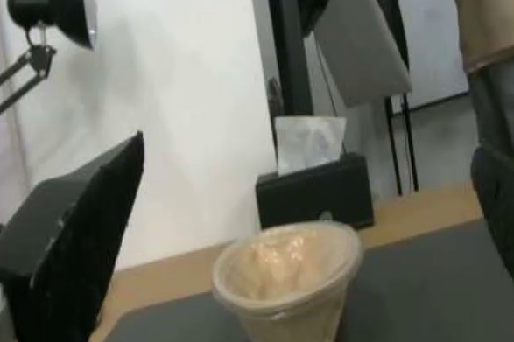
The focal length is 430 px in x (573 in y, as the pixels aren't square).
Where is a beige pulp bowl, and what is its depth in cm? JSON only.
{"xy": [281, 278], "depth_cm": 49.4}
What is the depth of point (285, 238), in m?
0.520
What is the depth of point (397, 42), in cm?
195.1
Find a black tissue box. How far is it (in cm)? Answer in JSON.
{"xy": [334, 191], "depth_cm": 73.3}
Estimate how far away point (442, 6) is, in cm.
285.0
